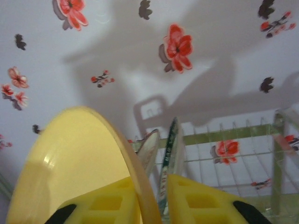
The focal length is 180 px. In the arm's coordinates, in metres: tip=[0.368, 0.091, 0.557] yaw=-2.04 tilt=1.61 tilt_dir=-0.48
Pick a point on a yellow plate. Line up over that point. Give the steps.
Yellow plate: pixel (80, 159)
Spot straight below the gripper: (154, 183)
Error right in the picture ≈ -0.069 m
Error up in the picture ≈ 0.059 m
Picture right, in the arm's axes = (cos(yaw), sin(yaw)) = (cos(-2.04), sin(-2.04)) = (-0.452, -0.892)
Picture up, in the arm's axes = (-sin(yaw), cos(yaw)) = (0.892, -0.452)
Move = error right × picture right + error up × picture up = -0.069 × (-0.452, -0.892) + 0.059 × (0.892, -0.452) = (0.084, 0.035) m
New position = tip + move = (0.368, 0.091) + (0.084, 0.035) = (0.452, 0.126) m
Length of the move = √(0.084² + 0.035²) = 0.091 m
Lined up to begin with (within 0.02 m)? 0.091 ≥ 0.02, so no
